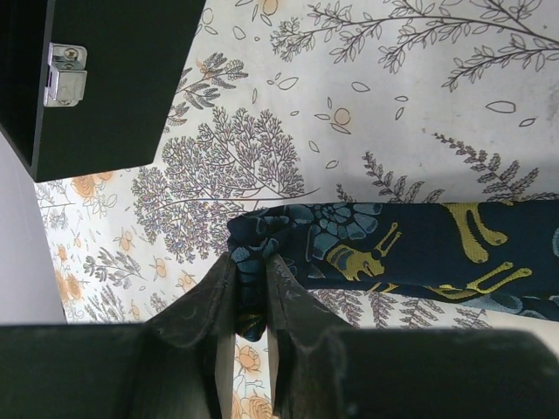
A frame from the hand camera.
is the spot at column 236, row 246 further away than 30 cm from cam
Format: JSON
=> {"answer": false}
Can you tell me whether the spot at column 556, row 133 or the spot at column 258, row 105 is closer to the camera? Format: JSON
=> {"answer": "spot at column 556, row 133"}
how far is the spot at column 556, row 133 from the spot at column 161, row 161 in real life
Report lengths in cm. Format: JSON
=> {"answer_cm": 20.6}
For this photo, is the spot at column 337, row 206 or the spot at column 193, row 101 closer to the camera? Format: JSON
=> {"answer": "spot at column 337, row 206"}
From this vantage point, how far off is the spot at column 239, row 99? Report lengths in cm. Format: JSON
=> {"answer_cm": 19.5}
